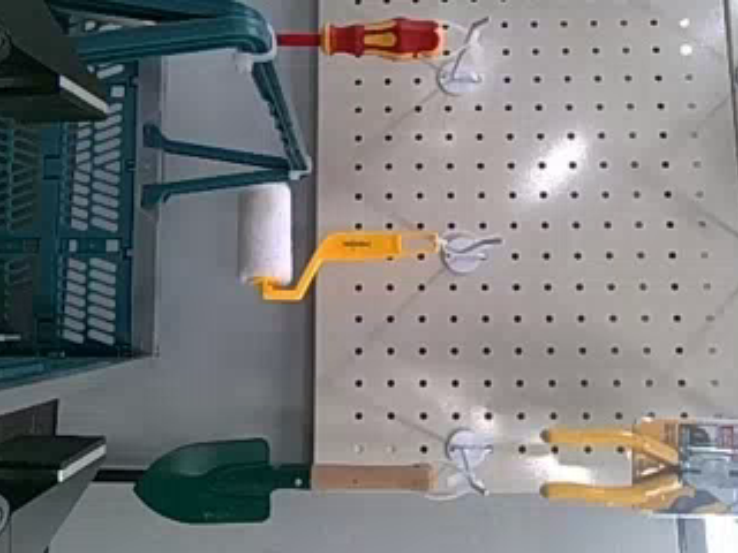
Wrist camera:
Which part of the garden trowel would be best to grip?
Its wooden handle

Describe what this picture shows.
A sideways view of a pegboard with a red and yellow screwdriver, a small paint roller and a green trowel hanging from hooks, with packaged yellow-handled pliers and a teal plastic basket nearby.

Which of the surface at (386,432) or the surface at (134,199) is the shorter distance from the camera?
the surface at (134,199)

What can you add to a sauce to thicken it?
Cornstarch mixed with cold water

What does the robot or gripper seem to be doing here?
Picking or hanging tools at a pegboard

